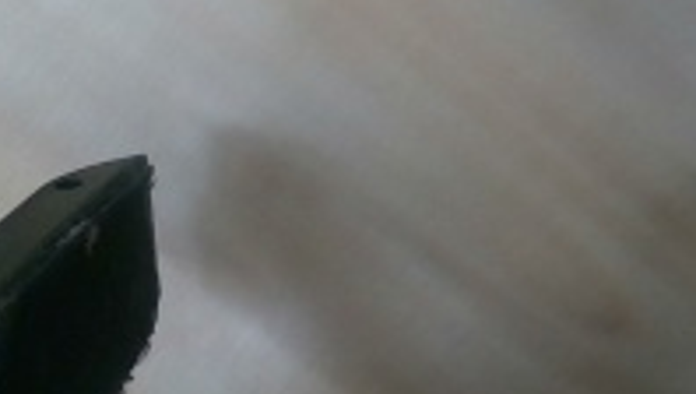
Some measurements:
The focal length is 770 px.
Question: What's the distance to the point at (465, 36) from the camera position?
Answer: 11 cm

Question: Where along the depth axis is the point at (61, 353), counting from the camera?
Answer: 7 cm

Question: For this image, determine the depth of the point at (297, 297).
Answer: 12 cm

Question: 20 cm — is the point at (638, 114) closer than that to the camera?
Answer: yes

